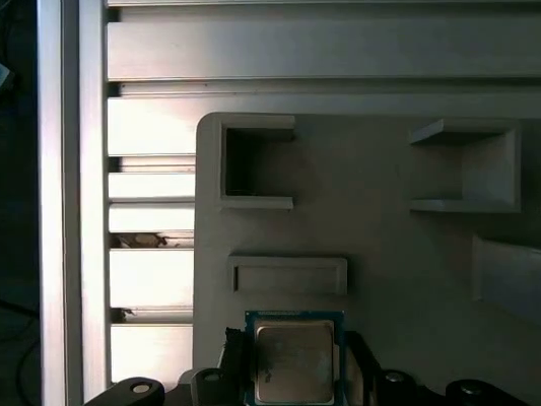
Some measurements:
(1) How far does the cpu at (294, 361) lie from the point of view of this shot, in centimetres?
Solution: 14.8 cm.
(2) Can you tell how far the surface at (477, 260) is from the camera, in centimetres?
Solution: 20.2 cm.
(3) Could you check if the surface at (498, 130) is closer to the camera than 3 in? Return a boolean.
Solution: False
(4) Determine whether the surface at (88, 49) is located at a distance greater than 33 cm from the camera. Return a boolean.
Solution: False
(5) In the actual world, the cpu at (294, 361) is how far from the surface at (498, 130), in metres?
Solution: 0.124 m.
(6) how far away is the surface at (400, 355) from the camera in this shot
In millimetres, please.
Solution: 206 mm.
